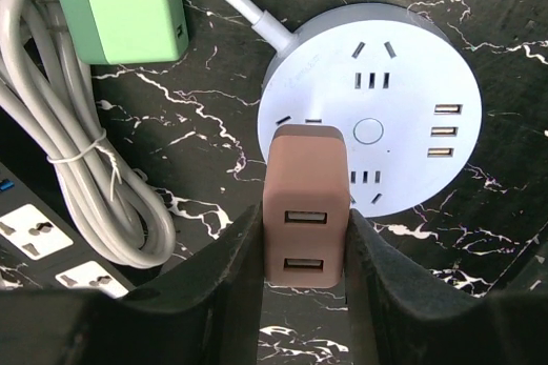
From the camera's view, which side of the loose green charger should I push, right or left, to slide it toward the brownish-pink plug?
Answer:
Left.
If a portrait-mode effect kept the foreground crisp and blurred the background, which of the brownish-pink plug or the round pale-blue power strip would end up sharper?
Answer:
The brownish-pink plug.
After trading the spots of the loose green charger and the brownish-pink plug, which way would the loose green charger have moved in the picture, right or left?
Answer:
Right.
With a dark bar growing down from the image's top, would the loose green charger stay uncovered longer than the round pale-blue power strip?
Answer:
No.
